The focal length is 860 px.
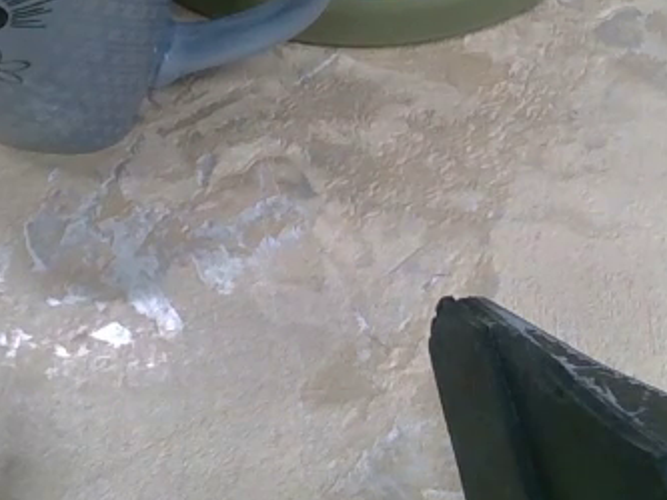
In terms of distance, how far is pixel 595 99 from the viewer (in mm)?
225

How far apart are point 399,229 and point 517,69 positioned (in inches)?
2.27

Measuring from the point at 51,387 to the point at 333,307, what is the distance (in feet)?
0.210

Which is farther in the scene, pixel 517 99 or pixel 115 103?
pixel 517 99

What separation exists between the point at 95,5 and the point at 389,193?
8.8 cm

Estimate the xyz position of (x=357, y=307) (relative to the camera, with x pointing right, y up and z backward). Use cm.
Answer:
(0.5, -1.2, -19.6)

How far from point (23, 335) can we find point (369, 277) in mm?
79

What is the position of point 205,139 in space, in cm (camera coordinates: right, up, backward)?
(-3.2, 2.8, -21.1)

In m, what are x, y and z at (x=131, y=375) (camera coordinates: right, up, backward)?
(-0.044, -0.027, -0.185)

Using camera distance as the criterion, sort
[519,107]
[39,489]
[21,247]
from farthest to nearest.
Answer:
1. [519,107]
2. [21,247]
3. [39,489]

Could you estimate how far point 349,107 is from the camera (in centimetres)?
21.8

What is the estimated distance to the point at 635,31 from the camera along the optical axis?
23.6cm

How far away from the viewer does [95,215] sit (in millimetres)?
199

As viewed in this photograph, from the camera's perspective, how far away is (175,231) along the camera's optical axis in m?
0.200

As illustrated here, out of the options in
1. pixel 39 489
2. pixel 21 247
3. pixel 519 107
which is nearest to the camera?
pixel 39 489

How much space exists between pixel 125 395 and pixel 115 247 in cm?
3.5

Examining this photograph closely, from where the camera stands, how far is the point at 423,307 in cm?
19.8

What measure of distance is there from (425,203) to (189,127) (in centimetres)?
6.1

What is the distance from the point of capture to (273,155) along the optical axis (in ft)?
0.691

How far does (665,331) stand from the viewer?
201 millimetres

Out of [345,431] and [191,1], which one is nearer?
[345,431]

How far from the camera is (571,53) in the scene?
0.231 meters
